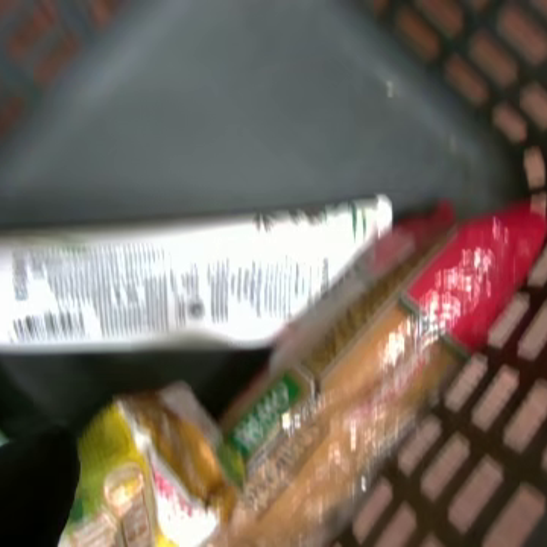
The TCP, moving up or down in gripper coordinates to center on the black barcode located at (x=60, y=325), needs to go 3.6 centimeters down.
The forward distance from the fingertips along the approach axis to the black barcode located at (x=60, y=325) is 10.2 centimeters.
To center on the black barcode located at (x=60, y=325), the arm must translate left.
